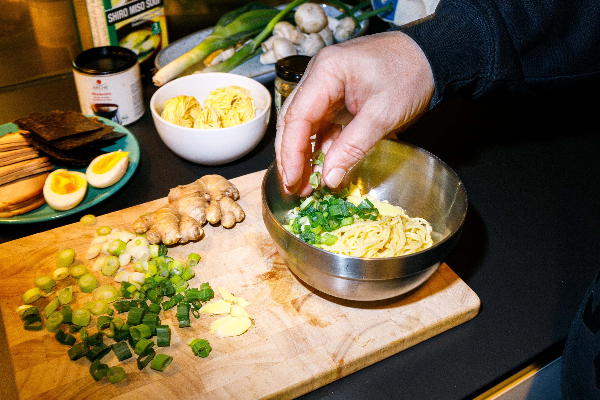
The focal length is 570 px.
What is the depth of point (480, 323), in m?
0.518
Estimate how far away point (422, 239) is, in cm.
54.0
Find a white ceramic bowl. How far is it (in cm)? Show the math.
Pixel: (211, 138)
Edge pixels: (152, 117), (267, 122)
Span in pixels = sqrt((267 - 152)**2 + (122 - 117)**2) = 115 px
Real span ~ 12.8 cm
Distance from the camera = focal length * real span / span in pixels = 570 * 12.8 / 115 = 63.4 cm
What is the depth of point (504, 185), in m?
0.667
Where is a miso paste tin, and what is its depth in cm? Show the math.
Pixel: (109, 83)
Edge pixels: (89, 48), (132, 122)
Span in pixels = sqrt((132 - 89)**2 + (122 - 48)**2) = 86 px
Real span ~ 10.0 cm
Distance from the camera = focal length * real span / span in pixels = 570 * 10.0 / 86 = 66.3 cm
